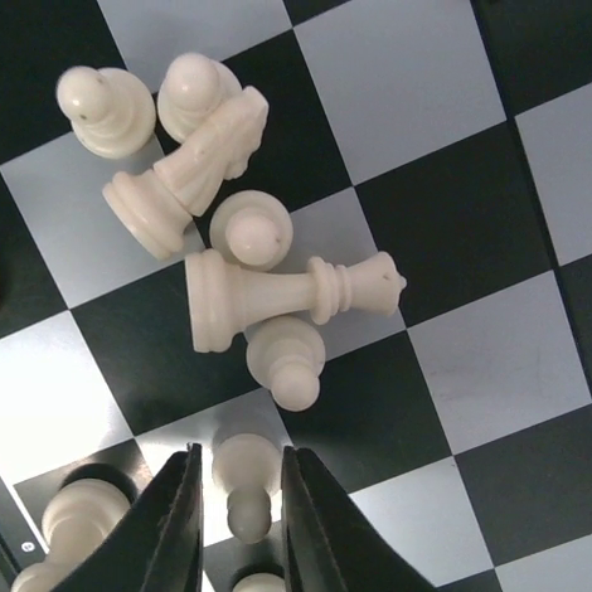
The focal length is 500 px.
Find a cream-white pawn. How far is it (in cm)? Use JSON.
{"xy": [108, 106], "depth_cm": 7.7}
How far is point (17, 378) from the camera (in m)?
0.11
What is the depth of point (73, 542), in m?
0.10
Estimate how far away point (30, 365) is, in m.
0.11
